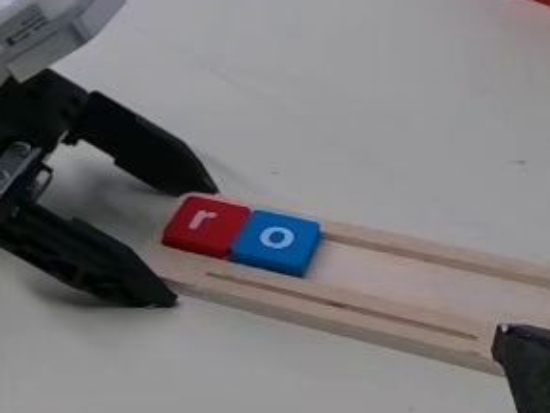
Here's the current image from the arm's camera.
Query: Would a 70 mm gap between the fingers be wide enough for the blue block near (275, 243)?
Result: Yes
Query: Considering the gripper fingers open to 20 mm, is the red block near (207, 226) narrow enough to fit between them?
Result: No
